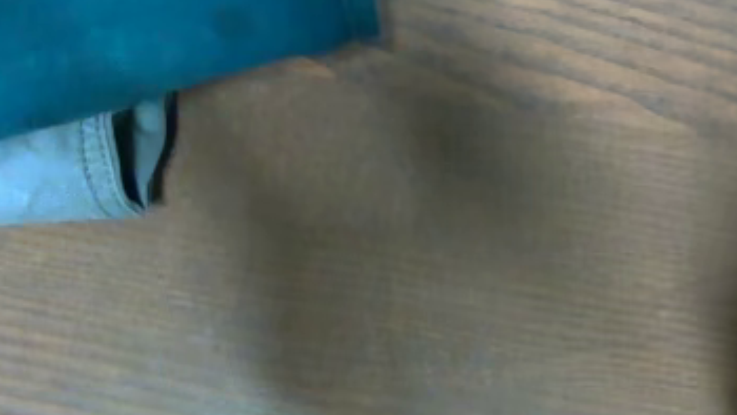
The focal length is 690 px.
How far away from the viewer does the point at [609, 331] sit? Use cm. Number only.

26.7

i need the depth for the point at [346, 253]
Use cm. Number only.

27.3

Please verify whether the lens is less than 40 centimeters from the point at [620, 258].

Yes.

How far away does the point at [380, 89] sit from the point where this was shot? Use cm. Number only.

29.6

How far is the point at [129, 384] from me, looking through this camera? Use cm. Number only.

25.6

